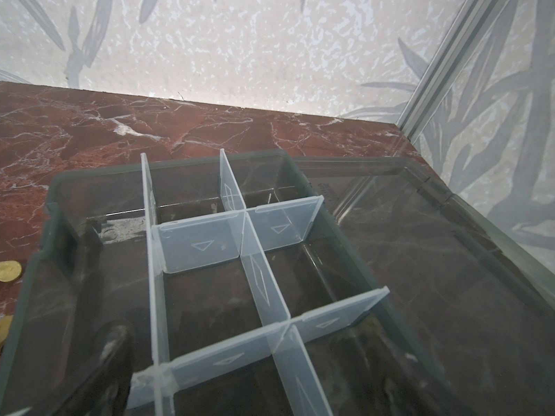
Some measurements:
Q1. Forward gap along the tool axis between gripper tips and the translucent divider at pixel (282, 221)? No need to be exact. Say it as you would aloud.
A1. ten centimetres

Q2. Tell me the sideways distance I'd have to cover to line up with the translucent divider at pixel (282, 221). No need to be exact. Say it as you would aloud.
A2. three centimetres right

